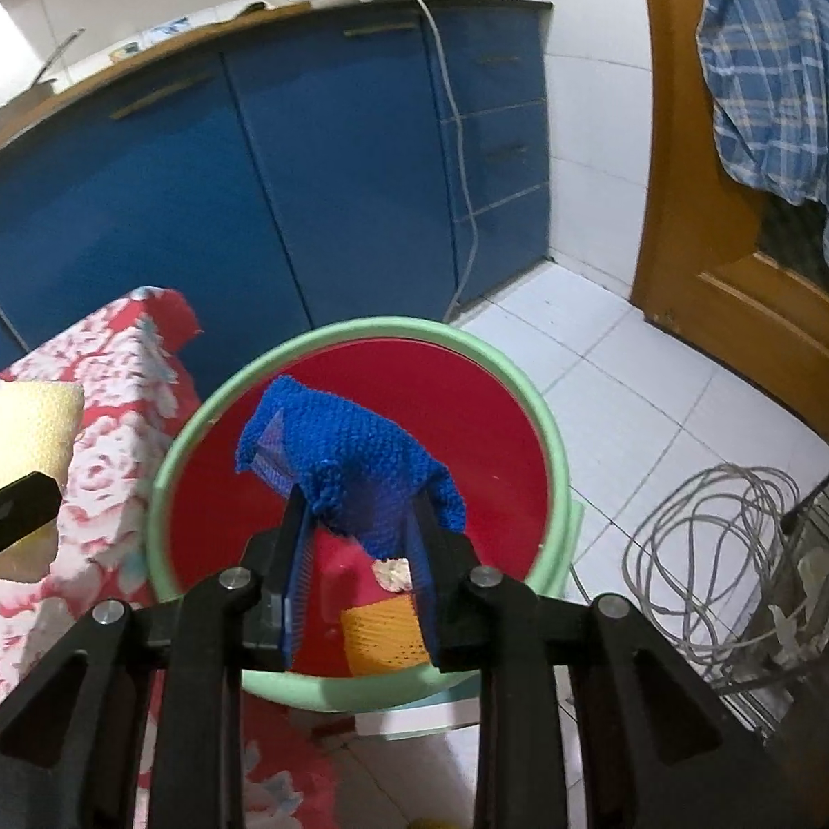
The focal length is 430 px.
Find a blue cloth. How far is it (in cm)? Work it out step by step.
Pixel: (359, 469)
Edge pixels: (323, 523), (389, 420)
Span in the image = √((389 - 323)² + (523 - 420)²) = 122 px
Actual span ≈ 3.3 cm
Depth = focal length × actual span / span in the image = 430 × 3.3 / 122 = 11.6 cm
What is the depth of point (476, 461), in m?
0.322
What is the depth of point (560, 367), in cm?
90.4
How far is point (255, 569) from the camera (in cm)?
7.7
